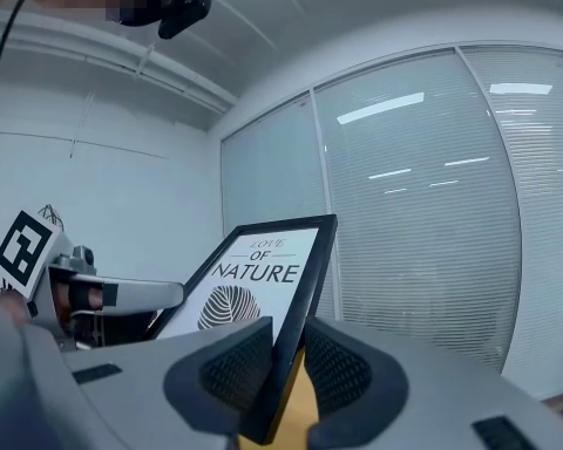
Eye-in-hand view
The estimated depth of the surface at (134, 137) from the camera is 130 centimetres.
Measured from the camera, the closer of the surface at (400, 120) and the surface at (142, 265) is the surface at (400, 120).
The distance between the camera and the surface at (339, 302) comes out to 107 centimetres.
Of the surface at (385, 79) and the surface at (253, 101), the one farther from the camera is the surface at (253, 101).
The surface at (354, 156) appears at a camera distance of 104 centimetres.
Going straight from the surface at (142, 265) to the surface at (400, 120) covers 214 centimetres.
